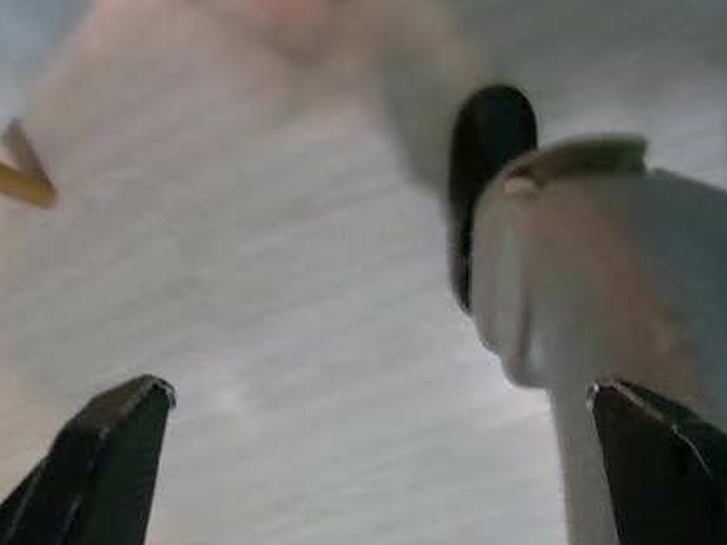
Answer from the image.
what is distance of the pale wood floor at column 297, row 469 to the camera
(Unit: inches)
26.4
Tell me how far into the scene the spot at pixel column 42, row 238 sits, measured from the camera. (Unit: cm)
61.9
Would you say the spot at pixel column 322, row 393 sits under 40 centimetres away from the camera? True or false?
False
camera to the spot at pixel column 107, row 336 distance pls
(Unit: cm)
63.1
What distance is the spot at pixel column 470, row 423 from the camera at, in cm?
64.8
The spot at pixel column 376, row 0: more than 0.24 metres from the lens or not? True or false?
True
